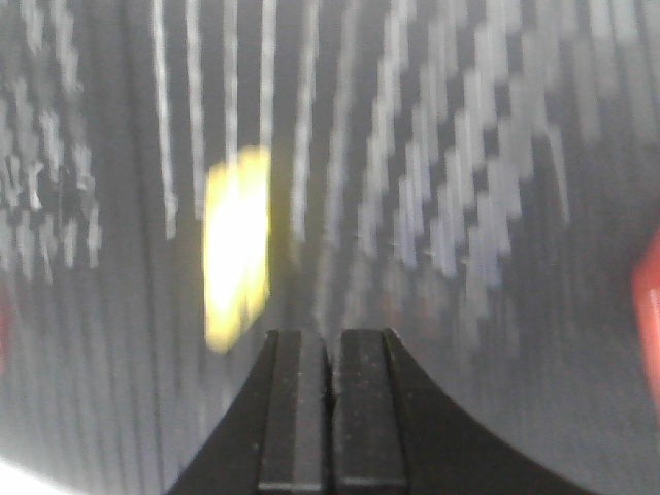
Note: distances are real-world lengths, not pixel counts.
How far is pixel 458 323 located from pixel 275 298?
91mm

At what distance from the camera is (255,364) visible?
0.309 ft

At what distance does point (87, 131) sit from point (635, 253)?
255 mm

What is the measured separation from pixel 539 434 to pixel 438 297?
0.09m

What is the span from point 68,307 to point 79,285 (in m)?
0.02

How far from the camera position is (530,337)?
0.23m

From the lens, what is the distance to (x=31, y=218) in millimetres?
296

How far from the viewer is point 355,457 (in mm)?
70

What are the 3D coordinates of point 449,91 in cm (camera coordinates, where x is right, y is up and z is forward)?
(4.6, 5.4, 19.6)

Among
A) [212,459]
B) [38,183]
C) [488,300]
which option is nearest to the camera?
[212,459]

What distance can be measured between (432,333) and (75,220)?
0.662ft

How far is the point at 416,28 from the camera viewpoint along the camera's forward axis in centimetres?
19.1

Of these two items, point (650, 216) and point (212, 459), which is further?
point (650, 216)

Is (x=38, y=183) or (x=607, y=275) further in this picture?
(x=38, y=183)

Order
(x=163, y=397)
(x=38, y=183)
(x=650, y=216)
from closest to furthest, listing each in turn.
(x=650, y=216) → (x=38, y=183) → (x=163, y=397)

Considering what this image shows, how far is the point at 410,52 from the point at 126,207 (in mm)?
167

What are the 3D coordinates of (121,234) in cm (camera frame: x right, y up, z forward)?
(-11.3, -0.2, 27.9)

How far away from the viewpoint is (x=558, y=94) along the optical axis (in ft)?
0.61

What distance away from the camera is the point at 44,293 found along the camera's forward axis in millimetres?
316

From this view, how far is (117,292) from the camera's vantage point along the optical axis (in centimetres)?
29.6

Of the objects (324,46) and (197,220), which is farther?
(197,220)

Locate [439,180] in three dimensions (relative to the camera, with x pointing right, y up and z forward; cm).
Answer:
(4.5, 2.1, 20.9)

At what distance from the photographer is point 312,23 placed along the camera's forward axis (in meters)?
0.20
